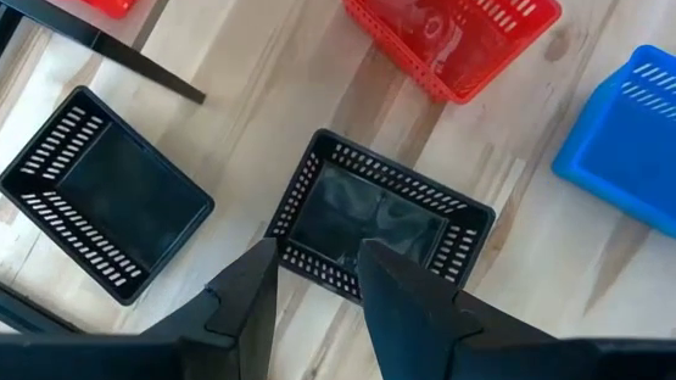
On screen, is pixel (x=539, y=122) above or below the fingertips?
Above

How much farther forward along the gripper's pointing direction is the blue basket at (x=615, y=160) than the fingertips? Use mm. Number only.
247

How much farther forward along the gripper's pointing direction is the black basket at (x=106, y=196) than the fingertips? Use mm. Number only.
256

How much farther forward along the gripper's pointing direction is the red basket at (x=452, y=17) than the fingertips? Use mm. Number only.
309

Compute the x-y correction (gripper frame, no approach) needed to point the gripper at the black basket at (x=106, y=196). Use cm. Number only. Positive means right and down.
-18.7, 8.0

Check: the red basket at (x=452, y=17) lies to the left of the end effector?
No

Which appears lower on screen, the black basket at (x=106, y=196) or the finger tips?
The finger tips

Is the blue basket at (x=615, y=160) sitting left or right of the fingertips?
right

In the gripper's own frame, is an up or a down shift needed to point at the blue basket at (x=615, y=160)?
down

